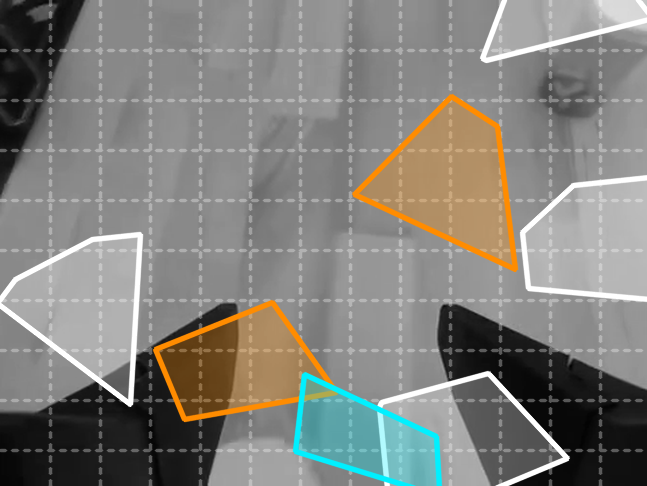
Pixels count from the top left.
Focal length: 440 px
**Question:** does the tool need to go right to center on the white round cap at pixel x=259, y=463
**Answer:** no

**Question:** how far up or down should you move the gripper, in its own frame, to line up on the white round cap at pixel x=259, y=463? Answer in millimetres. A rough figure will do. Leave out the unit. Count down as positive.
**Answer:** 105

